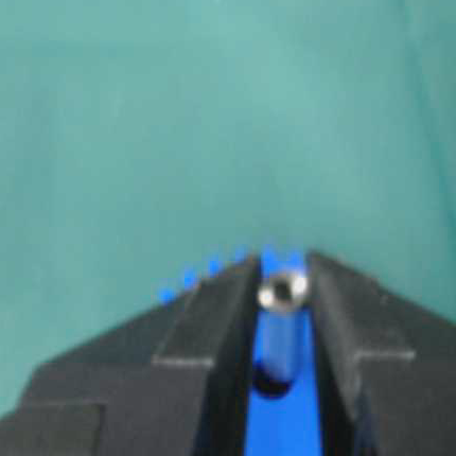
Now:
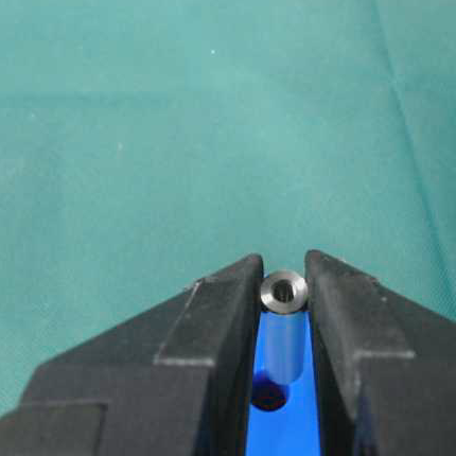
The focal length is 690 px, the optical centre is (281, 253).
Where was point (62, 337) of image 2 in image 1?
[58, 324]
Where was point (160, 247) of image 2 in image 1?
[159, 225]
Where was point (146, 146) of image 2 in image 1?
[142, 111]
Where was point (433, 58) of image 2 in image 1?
[453, 8]
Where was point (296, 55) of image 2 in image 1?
[303, 4]
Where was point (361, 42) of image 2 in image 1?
out of view
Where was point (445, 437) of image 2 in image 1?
on the gripper
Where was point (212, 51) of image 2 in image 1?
out of view
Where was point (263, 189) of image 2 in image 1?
[268, 159]
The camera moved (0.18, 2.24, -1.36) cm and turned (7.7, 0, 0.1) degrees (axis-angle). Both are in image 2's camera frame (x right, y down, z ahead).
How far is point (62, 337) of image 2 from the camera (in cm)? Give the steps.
Match in image 1: (58, 324)
Lens distortion: small
With the camera's turn undone = (58, 324) rotated by (-7.7, 0, -0.1) degrees = (53, 420)
Disparity in y = 420 - 337 = 83 px
Pixels from centre = 420 - 253 = 167 px
Depth = (focal length * move down - pixels from centre * move ahead) / disparity = (690 * 2.24 - 167 * (-1.36)) / 83 = (1545.6 - (-227.12)) / 83 = 1772.72 / 83 = 21.4 cm
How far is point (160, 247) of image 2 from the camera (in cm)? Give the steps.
Match in image 1: (159, 225)
Lens distortion: small
With the camera's turn undone = (159, 225) rotated by (-7.7, 0, -0.1) degrees = (159, 318)
Disparity in y = 318 - 247 = 71 px
Pixels from centre = 318 - 253 = 65 px
Depth = (focal length * move down - pixels from centre * move ahead) / disparity = (690 * 2.24 - 65 * (-1.36)) / 71 = (1545.6 - (-88.4)) / 71 = 1634 / 71 = 23.0 cm
